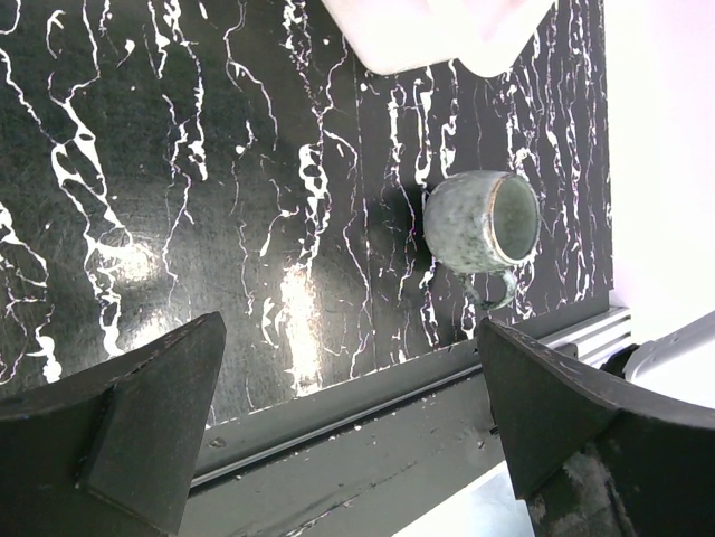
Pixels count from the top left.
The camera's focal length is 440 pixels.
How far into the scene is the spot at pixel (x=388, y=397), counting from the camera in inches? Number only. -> 16.8
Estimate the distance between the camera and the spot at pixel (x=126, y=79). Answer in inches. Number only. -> 10.6
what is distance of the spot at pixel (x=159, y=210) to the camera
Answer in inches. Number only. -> 11.2
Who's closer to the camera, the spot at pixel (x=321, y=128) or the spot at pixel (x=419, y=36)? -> spot at pixel (x=419, y=36)
